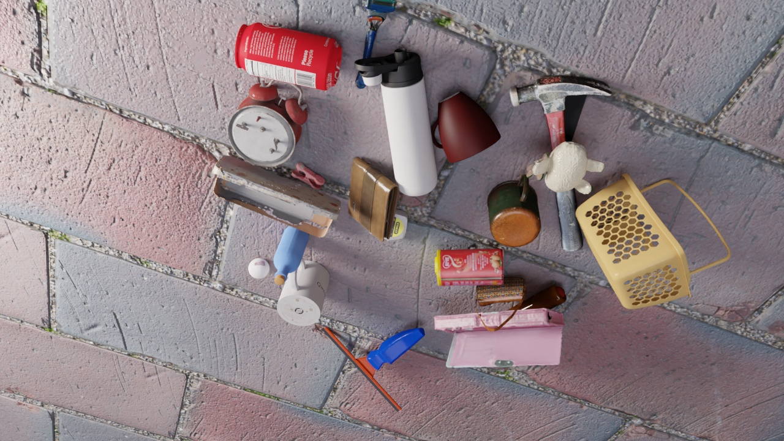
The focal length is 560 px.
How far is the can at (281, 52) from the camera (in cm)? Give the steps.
Edge pixels: (235, 45), (340, 67)
Actual size across the line of sight ≈ 15.5 cm
Size in the image = √((340 - 235)² + (67 - 45)²) = 107 px
Depth = focal length × actual size / size in the image = 560 × 15.5 / 107 = 81.1 cm
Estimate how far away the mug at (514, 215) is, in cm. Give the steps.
Edge pixels: (522, 175), (522, 246)
Actual size across the line of sight ≈ 11.7 cm
Size in the image = 246 - 175 = 71 px
Depth = focal length × actual size / size in the image = 560 × 11.7 / 71 = 92.3 cm
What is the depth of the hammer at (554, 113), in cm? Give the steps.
Edge pixels: (522, 86), (580, 249)
Actual size across the line of sight ≈ 27.8 cm
Size in the image = √((580 - 522)² + (249 - 86)²) = 173 px
Depth = focal length × actual size / size in the image = 560 × 27.8 / 173 = 90.0 cm
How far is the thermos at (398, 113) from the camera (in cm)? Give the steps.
Edge pixels: (383, 55), (431, 191)
Actual size across the line of sight ≈ 21.9 cm
Size in the image = √((431 - 383)² + (191 - 55)²) = 144 px
Depth = focal length × actual size / size in the image = 560 × 21.9 / 144 = 85.2 cm
